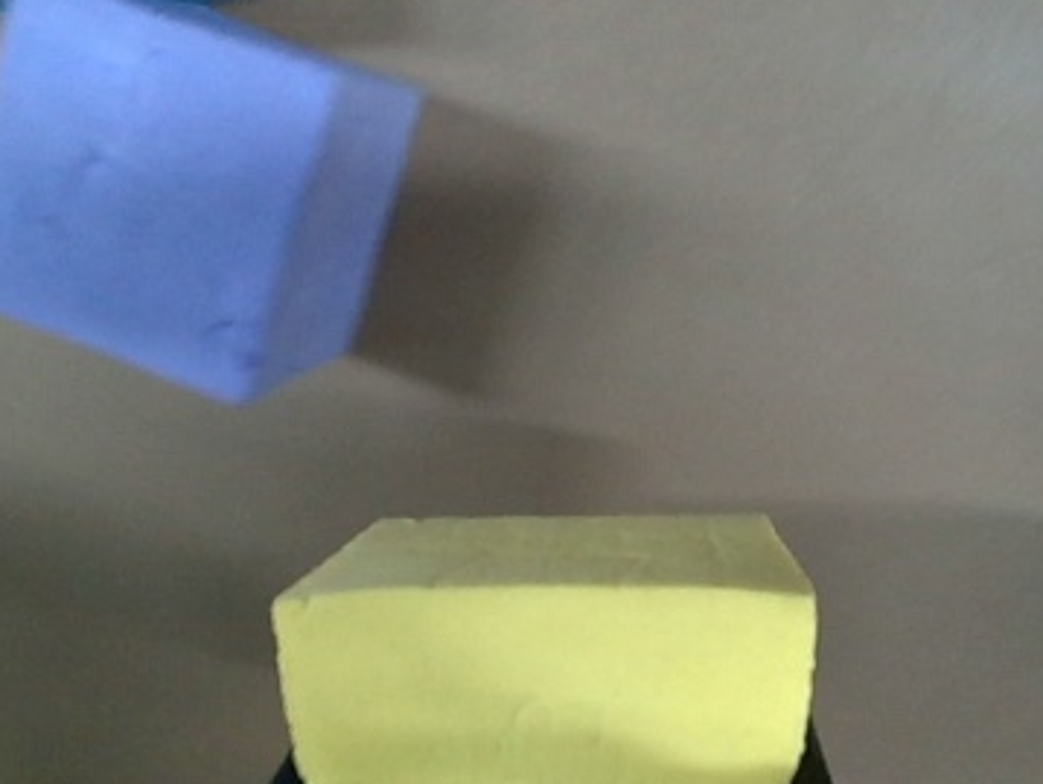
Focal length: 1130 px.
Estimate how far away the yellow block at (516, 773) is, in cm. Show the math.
True span ≈ 5.7 cm
Edges: (301, 773), (790, 773)
Span in pixels = 790 - 301 = 489 px
Depth = focal length * true span / span in pixels = 1130 * 5.7 / 489 = 13.2 cm
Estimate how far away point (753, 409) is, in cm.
24.7
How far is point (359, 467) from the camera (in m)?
0.26
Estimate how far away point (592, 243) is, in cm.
24.5
